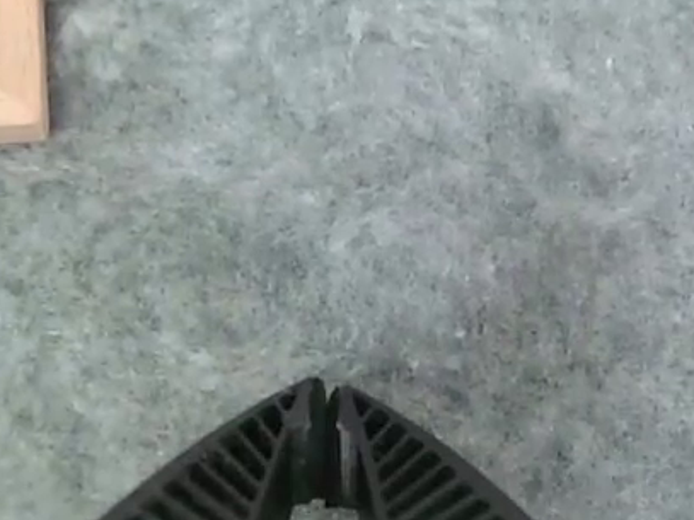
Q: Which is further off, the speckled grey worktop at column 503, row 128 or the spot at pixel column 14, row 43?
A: The speckled grey worktop at column 503, row 128
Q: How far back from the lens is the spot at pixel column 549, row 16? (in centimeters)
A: ~19 centimeters
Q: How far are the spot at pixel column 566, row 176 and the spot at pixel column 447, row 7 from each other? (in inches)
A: ~2 inches
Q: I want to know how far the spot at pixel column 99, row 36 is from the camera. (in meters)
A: ~0.16 meters
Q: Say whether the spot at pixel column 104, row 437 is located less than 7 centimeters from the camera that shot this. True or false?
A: False
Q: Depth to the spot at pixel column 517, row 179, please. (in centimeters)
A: ~18 centimeters
